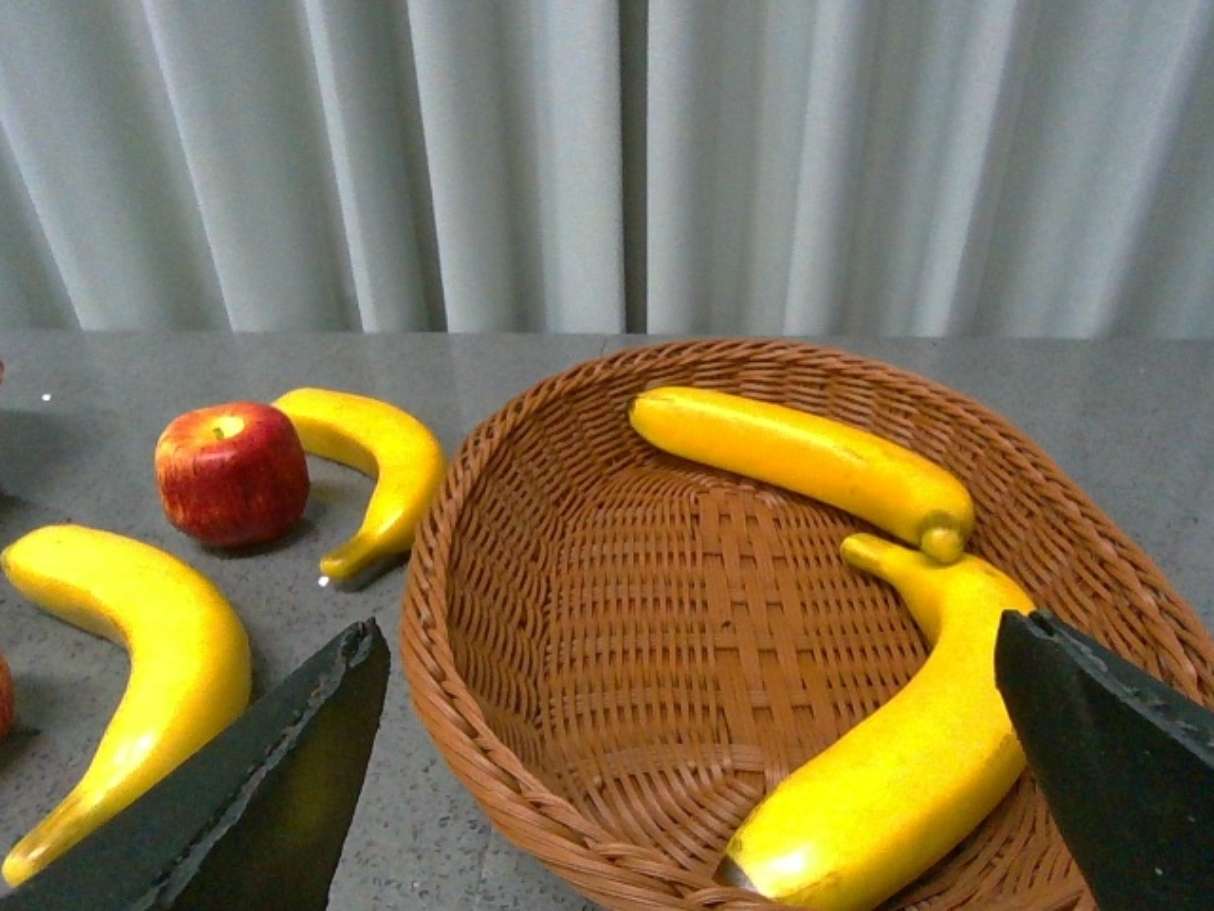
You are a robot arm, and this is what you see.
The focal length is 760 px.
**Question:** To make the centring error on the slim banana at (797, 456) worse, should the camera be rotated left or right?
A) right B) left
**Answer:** B)

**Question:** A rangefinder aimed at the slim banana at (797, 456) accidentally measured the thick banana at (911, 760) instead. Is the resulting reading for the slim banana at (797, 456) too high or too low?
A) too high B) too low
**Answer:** B)

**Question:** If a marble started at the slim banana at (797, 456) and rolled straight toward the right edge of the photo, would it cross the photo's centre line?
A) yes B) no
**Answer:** B)

